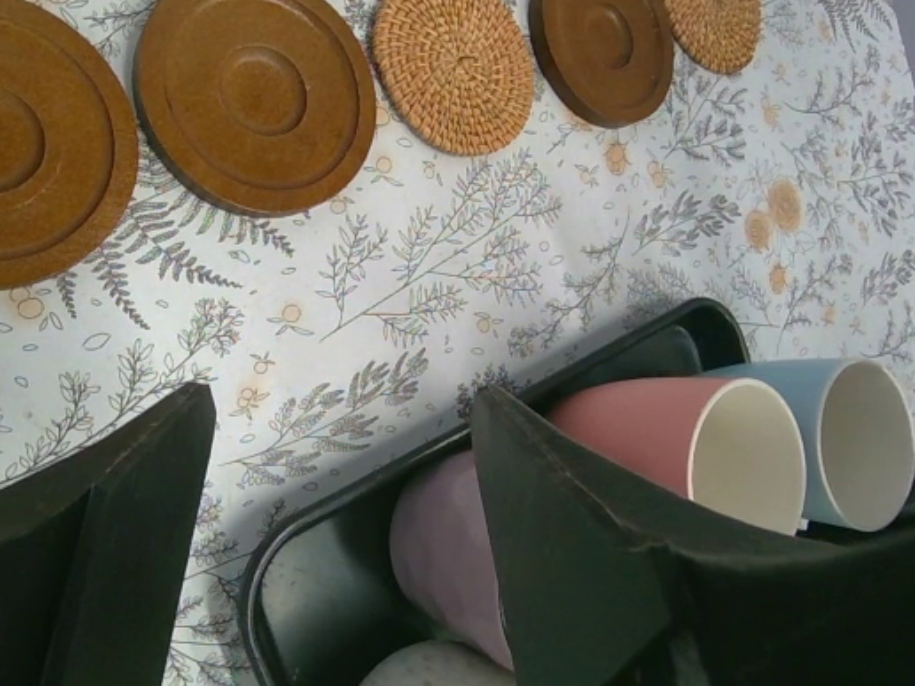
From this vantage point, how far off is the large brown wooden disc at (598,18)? 0.407 m
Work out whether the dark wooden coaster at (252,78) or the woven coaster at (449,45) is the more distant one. the woven coaster
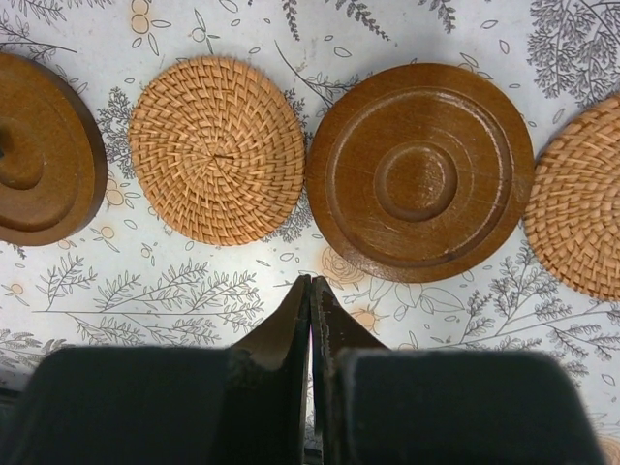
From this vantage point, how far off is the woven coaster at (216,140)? 0.198 m
